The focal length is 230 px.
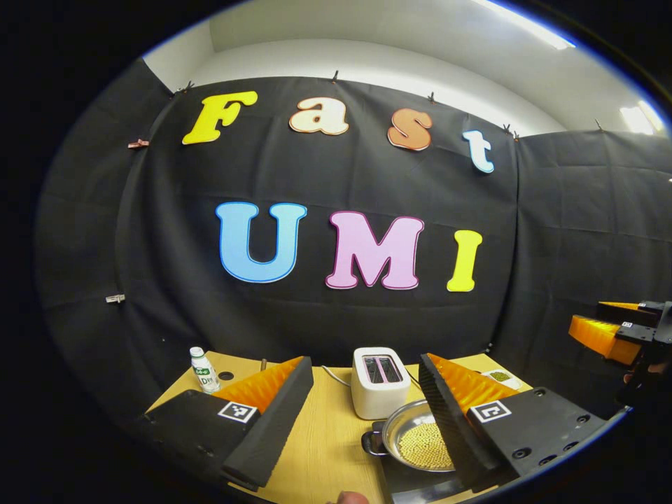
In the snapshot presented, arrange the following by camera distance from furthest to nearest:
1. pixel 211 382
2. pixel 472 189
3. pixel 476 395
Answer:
pixel 472 189
pixel 211 382
pixel 476 395

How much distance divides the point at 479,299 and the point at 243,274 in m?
1.07

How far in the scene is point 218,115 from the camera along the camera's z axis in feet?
2.30

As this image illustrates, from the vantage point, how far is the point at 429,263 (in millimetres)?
860

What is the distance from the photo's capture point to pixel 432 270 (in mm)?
865

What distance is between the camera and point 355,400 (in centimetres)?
46.7

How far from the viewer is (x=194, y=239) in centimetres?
73.9

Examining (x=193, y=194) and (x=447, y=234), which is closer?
(x=193, y=194)

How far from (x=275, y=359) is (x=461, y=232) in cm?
101.4

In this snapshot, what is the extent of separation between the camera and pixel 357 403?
0.45m

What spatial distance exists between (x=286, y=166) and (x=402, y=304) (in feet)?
2.48

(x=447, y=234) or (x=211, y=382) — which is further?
(x=447, y=234)

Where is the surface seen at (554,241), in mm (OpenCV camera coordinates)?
(1066, -68, 709)

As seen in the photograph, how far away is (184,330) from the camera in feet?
2.44

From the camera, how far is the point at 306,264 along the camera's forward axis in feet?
2.63

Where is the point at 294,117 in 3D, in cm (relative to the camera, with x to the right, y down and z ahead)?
(-18.8, -61.3, 74.9)

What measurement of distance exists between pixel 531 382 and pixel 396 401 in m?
0.95

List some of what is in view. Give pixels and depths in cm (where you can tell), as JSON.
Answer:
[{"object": "white toaster", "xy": [377, 382], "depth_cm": 43.1}, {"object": "black induction cooktop", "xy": [409, 484]}, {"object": "steel pot", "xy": [417, 439]}, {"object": "wooden table", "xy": [325, 448]}, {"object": "small bottle", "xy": [204, 369], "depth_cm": 43.9}]
